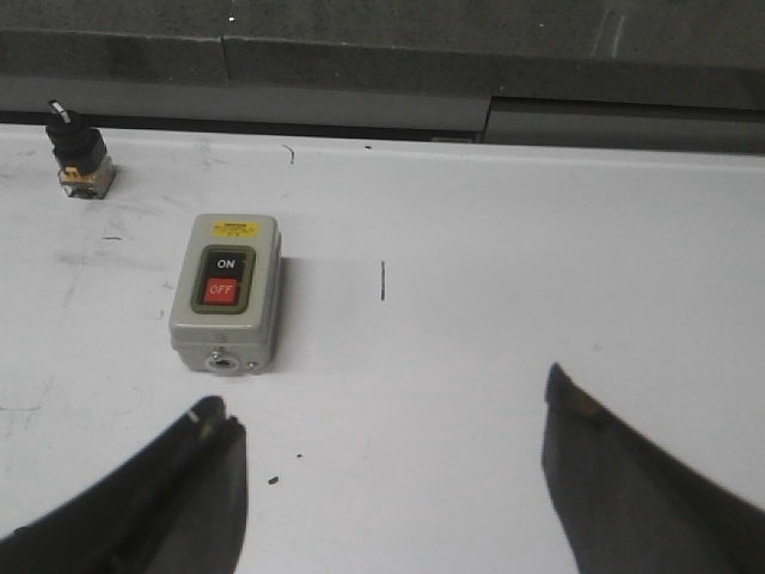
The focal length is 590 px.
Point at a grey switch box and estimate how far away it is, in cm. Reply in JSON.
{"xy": [224, 313], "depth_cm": 34.6}
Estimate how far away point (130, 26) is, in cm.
45.6
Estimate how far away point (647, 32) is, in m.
0.50
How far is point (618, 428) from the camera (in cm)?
9.2
